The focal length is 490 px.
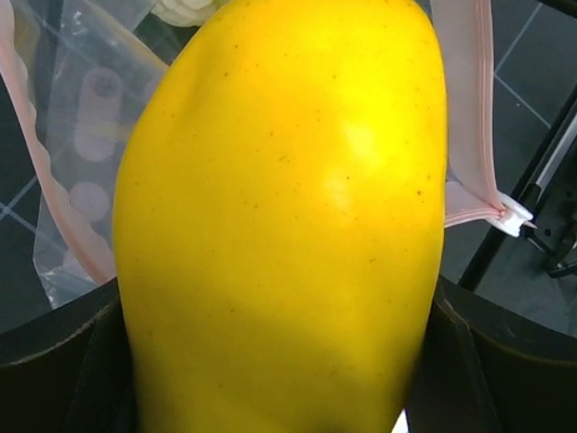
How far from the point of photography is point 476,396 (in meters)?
0.08

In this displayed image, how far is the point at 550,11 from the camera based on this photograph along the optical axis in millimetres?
423

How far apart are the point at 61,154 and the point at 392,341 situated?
0.29 meters

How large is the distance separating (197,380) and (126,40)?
0.30 metres

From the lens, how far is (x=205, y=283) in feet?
0.26

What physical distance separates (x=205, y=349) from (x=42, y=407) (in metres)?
0.03

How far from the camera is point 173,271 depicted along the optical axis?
3.27 inches

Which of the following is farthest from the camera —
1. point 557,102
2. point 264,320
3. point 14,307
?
point 557,102

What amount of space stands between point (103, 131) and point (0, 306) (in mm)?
127

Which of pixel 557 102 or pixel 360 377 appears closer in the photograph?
pixel 360 377

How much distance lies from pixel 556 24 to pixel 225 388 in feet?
1.53

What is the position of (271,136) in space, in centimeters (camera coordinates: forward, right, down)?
(7.7, -0.3, -1.3)

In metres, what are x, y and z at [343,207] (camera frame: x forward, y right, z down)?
(0.077, 0.009, -0.001)

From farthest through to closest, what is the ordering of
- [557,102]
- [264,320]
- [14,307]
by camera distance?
[557,102] → [14,307] → [264,320]

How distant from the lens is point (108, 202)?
0.32m

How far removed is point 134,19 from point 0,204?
0.15 meters

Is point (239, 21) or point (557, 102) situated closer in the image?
point (239, 21)

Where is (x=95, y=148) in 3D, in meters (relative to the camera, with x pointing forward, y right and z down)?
(0.323, -0.128, -0.045)

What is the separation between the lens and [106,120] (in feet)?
1.07

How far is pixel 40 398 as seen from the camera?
66mm

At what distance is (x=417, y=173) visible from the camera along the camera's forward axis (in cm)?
8.2

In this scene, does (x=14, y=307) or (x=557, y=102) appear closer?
(x=14, y=307)

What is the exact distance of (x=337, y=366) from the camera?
8.3 cm
